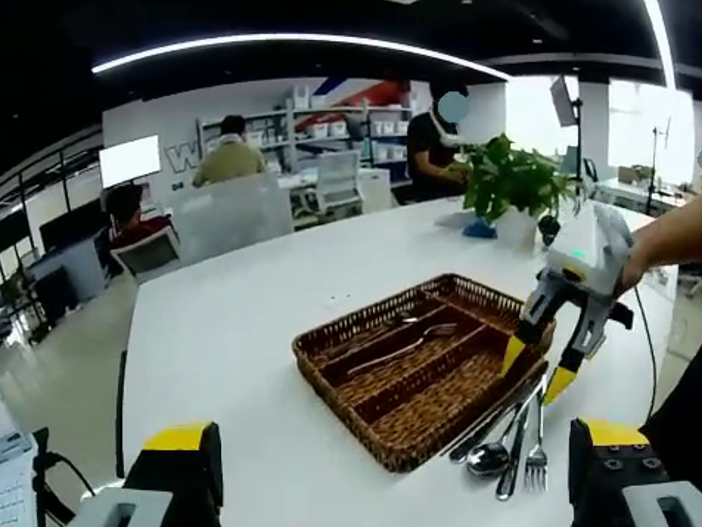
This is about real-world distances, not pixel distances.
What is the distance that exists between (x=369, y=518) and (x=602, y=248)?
326mm

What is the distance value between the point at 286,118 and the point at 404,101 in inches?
97.63

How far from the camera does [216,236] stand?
44.47 inches

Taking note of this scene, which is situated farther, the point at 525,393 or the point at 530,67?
the point at 530,67

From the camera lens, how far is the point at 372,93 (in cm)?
564.6

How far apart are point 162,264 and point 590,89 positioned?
634.3 cm

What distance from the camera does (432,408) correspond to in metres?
0.347

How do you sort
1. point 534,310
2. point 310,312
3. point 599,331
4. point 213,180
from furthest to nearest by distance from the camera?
point 213,180 > point 310,312 > point 534,310 > point 599,331

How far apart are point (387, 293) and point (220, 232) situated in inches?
30.98

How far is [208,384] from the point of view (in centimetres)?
42.7

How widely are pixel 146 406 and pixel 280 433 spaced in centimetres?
24.6

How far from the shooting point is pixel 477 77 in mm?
5316

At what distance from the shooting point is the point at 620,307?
0.737ft

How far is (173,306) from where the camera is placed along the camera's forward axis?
0.703m

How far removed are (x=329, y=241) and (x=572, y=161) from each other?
6.286ft

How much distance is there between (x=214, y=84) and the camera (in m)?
4.528

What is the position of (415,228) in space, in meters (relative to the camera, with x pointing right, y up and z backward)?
(0.229, 0.129, -1.097)

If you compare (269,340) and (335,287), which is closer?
(269,340)

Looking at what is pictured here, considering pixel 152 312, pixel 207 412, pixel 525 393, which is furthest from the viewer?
pixel 152 312

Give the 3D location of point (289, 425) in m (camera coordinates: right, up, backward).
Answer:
(-0.081, -0.199, -0.345)

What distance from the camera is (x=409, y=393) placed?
1.201 feet

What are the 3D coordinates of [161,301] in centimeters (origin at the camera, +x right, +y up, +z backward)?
(-52.7, -9.1, -73.8)

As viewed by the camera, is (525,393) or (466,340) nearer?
(525,393)
